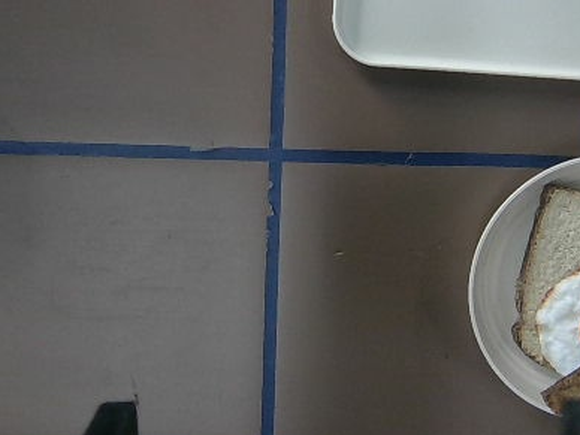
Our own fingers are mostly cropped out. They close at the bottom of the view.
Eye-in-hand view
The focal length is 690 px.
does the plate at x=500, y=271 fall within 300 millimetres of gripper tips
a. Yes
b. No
b. No

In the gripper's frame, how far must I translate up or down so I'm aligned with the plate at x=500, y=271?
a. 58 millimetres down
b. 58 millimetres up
a. 58 millimetres down

